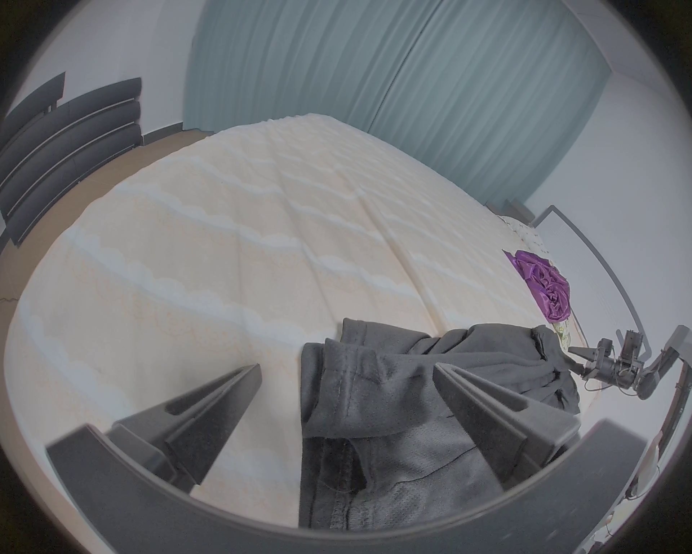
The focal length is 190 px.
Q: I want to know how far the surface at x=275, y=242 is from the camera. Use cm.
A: 15.9
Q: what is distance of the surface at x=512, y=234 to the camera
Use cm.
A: 104.0
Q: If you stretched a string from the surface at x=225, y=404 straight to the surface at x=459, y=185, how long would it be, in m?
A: 1.982
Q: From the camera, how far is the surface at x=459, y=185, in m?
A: 1.454
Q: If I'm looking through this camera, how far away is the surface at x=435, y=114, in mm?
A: 1054
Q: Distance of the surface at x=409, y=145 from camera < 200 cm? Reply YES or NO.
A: YES.
